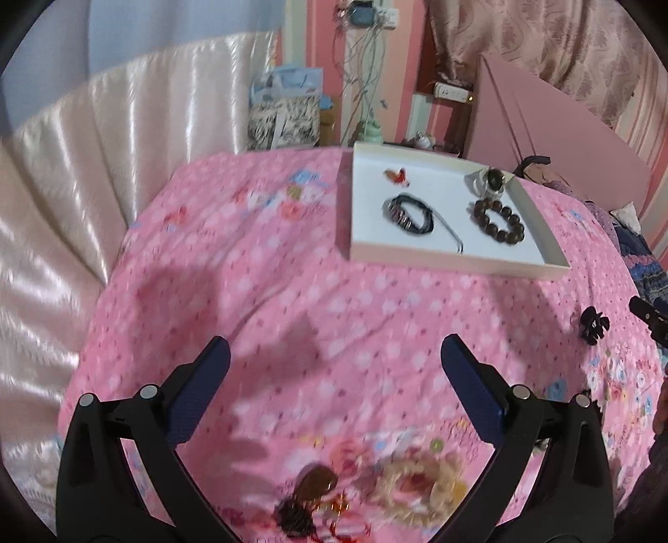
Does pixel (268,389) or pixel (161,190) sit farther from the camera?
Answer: Pixel (161,190) sits farther back.
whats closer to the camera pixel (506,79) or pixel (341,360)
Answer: Pixel (341,360) is nearer.
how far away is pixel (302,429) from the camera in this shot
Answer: Somewhere near 0.177 meters.
